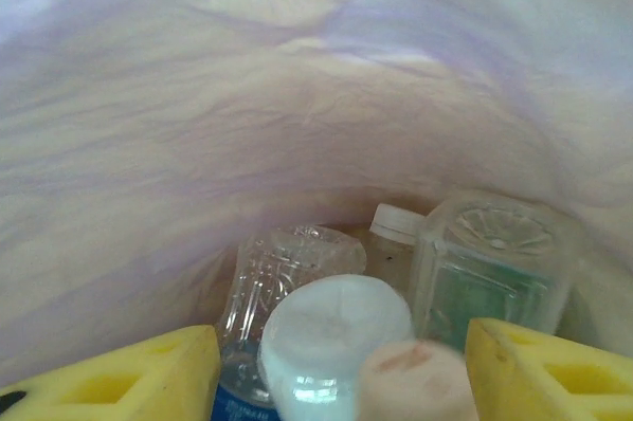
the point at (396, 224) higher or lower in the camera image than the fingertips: higher
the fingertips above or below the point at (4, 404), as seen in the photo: above
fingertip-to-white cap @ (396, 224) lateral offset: right 1.3 inches
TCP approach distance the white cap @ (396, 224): 5.1 inches
